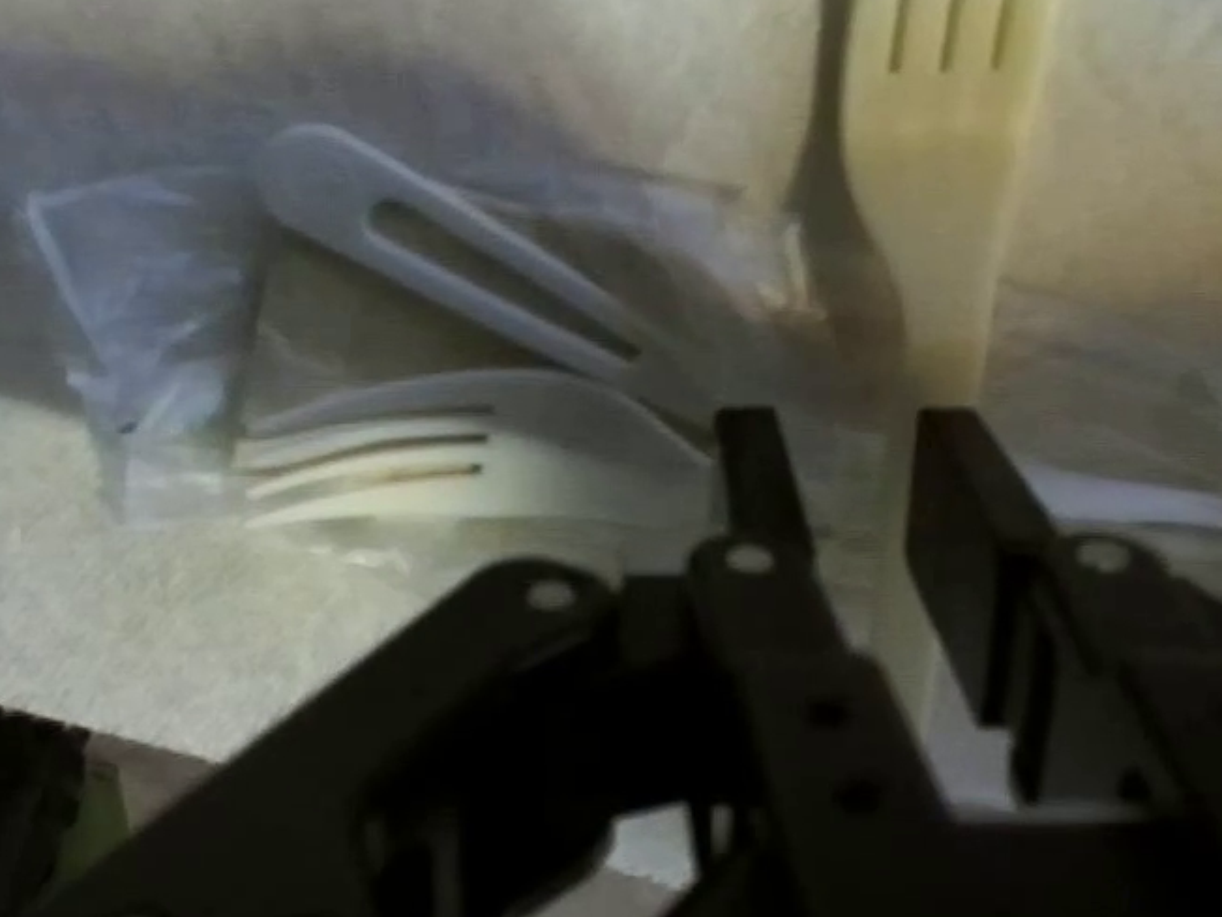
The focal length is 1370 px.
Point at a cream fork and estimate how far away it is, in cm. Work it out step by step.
Position in the image: (939, 164)
Edges: (844, 64), (1037, 104)
Apparent size = sqrt((1037 - 844)^2 + (104 - 64)^2) = 197 px
True size: about 2.1 cm
Distance from the camera = focal length * true size / apparent size = 1370 * 2.1 / 197 = 14.6 cm
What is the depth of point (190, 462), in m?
0.147
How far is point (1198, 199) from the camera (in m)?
0.150
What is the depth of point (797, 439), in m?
0.163
